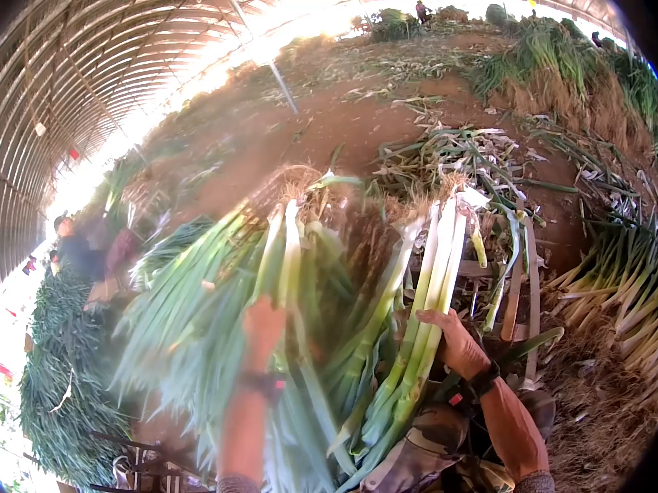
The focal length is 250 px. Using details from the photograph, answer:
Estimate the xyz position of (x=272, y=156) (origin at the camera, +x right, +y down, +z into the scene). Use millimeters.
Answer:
(-441, -724, 1894)

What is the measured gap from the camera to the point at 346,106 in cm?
201.0

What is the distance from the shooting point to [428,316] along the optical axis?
36.9cm

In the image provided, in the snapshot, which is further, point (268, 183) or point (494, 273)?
point (268, 183)

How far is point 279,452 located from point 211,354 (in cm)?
29.4

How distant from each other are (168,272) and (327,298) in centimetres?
43.8

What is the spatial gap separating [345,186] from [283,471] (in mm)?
788

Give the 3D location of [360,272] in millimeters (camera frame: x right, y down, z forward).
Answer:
(84, 71, 675)

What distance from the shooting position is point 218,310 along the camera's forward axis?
1.921 feet

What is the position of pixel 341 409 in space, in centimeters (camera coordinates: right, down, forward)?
(2.8, 31.1, 41.4)

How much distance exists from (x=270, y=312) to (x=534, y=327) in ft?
2.04

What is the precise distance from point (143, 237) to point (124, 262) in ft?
1.33

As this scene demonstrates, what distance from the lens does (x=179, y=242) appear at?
1530 millimetres

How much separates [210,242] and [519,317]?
102.2 centimetres

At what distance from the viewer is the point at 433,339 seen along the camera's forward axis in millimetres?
371

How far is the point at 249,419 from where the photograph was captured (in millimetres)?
289

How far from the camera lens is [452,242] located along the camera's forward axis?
425mm

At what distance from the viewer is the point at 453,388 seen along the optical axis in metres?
0.35

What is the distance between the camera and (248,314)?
0.42 metres
